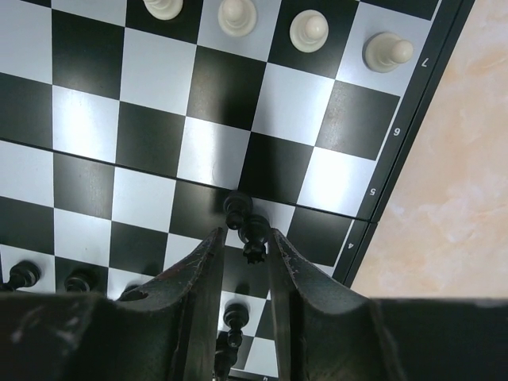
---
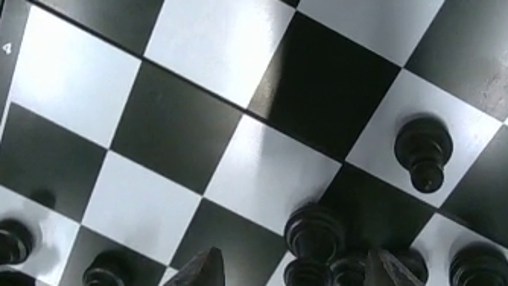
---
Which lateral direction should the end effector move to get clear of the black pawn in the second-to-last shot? right
